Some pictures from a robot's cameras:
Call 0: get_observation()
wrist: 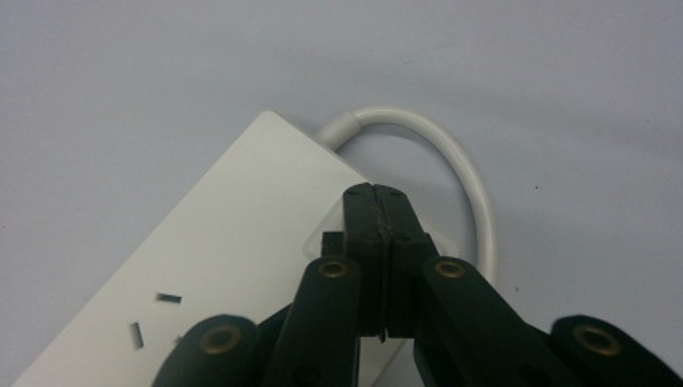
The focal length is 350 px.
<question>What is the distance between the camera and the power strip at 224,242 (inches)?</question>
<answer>4.4</answer>
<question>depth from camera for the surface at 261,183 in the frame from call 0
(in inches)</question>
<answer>4.6</answer>
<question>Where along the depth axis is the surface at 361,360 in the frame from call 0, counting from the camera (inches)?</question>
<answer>3.9</answer>
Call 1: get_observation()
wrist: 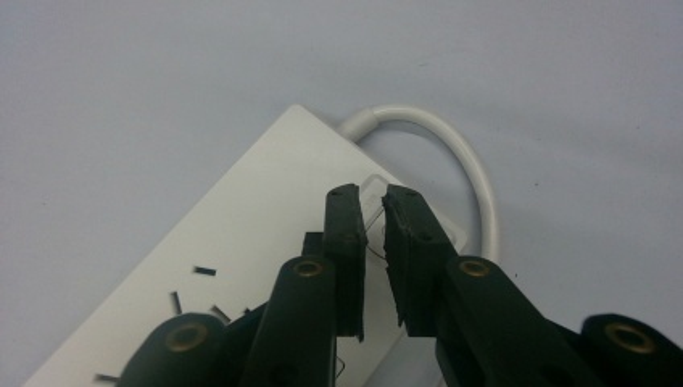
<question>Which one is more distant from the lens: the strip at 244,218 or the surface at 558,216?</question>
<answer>surface at 558,216</answer>
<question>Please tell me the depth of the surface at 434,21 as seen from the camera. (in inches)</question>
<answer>6.9</answer>
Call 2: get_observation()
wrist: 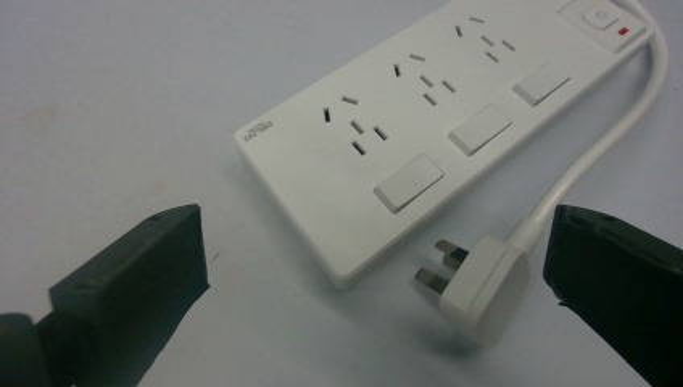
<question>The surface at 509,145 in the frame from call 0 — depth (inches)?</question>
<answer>5.7</answer>
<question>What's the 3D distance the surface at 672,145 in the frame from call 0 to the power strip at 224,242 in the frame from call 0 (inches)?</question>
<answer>7.1</answer>
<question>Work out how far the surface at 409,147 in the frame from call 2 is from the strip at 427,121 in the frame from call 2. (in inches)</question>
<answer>0.7</answer>
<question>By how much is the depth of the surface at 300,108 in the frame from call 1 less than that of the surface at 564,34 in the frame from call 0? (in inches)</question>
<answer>0.9</answer>
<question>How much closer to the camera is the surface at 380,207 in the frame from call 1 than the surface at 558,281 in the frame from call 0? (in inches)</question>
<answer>0.9</answer>
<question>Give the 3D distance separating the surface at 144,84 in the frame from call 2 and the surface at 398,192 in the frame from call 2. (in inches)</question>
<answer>6.6</answer>
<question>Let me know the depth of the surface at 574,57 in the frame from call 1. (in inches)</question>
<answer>6.7</answer>
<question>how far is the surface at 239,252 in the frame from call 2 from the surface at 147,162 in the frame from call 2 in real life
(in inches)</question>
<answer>2.9</answer>
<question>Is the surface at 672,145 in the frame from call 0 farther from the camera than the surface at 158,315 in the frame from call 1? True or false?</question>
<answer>true</answer>
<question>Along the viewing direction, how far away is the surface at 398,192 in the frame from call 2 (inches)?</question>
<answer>5.8</answer>
